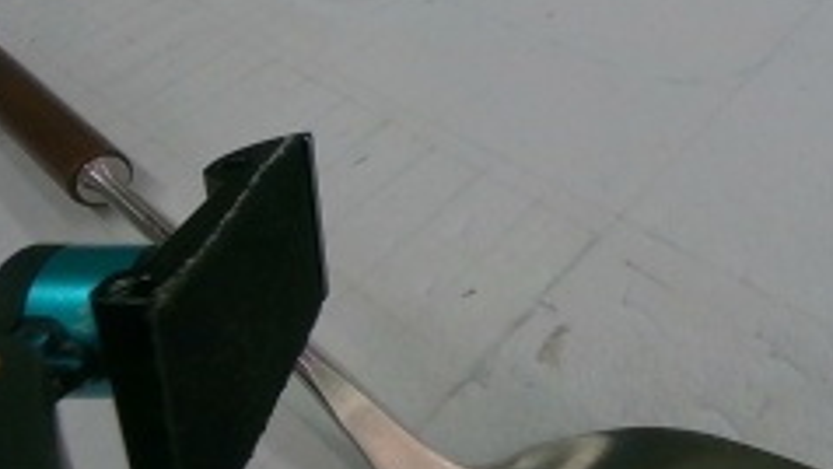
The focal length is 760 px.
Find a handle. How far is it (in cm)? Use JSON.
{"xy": [26, 106], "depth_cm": 22.3}
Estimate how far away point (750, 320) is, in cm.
16.9
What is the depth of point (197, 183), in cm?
21.8
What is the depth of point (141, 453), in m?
0.066
